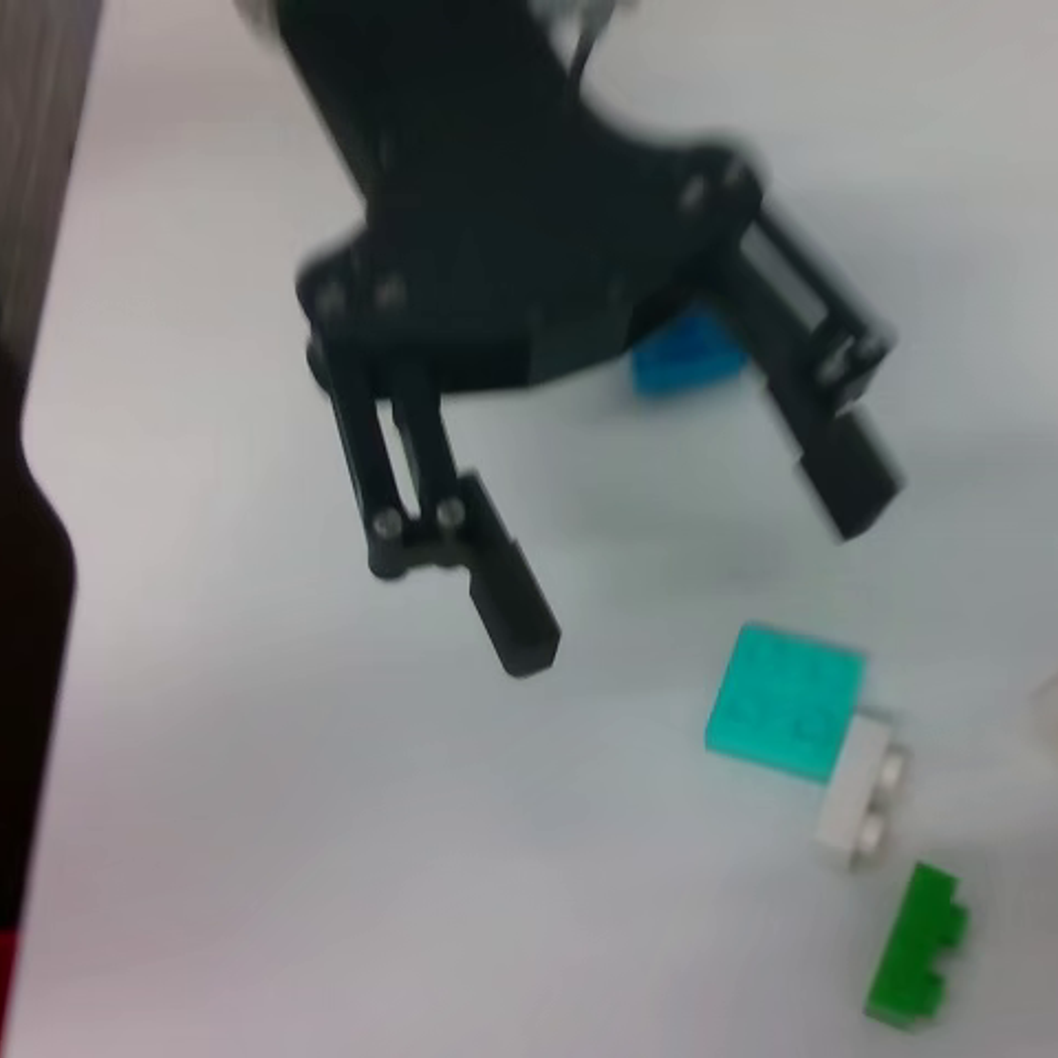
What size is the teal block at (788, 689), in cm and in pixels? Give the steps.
Actual size ~ 3.2 cm
Endpoints: (766, 766), (804, 637)
Size in pixels = sqrt((804 - 766)**2 + (766 - 637)**2) = 134 px
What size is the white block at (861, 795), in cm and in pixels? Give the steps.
Actual size ~ 3.3 cm
Endpoints: (838, 865), (885, 725)
Size in pixels = sqrt((885 - 838)**2 + (865 - 725)**2) = 148 px
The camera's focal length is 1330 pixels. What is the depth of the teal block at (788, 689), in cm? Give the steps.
Distance = focal length * actual size / size in pixels = 1330 * 3.2 / 134 = 31.8 cm
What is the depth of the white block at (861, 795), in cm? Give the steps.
Distance = focal length * actual size / size in pixels = 1330 * 3.3 / 148 = 29.7 cm
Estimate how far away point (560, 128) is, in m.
0.236
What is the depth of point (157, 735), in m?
0.332
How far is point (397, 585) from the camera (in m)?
0.350
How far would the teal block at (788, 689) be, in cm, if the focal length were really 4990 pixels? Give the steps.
Distance = focal length * actual size / size in pixels = 4990 * 3.2 / 134 = 119.2 cm
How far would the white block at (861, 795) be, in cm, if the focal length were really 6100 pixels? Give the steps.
Distance = focal length * actual size / size in pixels = 6100 * 3.3 / 148 = 136.0 cm
